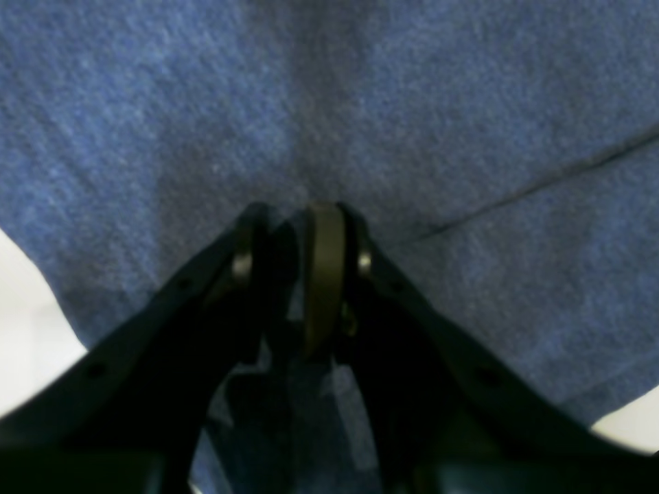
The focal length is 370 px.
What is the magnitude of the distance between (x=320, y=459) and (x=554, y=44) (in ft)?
0.525

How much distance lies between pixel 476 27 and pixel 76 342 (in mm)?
154

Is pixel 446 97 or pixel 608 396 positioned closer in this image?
pixel 446 97

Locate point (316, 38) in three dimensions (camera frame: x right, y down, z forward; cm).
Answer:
(-0.4, -5.9, 10.6)

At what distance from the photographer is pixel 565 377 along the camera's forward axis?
15.4cm

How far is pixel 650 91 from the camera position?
0.448ft

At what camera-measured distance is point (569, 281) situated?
0.144m

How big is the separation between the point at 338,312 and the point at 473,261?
6.5 cm

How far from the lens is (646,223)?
0.478 ft

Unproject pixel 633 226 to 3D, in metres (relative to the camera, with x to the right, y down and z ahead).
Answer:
(0.111, -0.008, 0.144)

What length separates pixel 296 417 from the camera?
12.8 cm

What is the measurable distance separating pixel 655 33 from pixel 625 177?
0.048 metres

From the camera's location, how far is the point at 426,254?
12.9cm

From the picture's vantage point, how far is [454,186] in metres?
0.126

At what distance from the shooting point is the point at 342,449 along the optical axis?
0.441 feet

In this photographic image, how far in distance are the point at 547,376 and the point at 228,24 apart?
0.166 metres

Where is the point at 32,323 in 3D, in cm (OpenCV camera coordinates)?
(-8.4, 2.2, 9.9)

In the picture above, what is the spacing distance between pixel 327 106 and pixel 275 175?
1.00 inches

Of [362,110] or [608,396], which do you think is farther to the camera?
[608,396]

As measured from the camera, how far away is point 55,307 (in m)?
0.101
